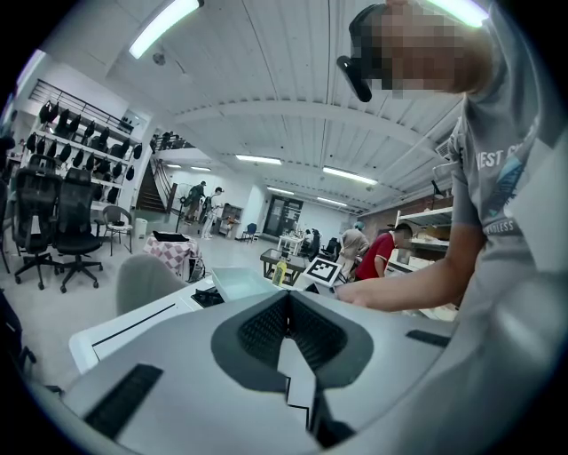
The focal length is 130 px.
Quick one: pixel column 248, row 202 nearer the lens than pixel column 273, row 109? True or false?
False.
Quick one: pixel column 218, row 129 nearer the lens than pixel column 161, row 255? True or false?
False.
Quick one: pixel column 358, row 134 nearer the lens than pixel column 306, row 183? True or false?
True.
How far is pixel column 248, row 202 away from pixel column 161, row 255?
12.9 feet.
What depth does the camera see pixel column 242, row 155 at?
10.0 feet.
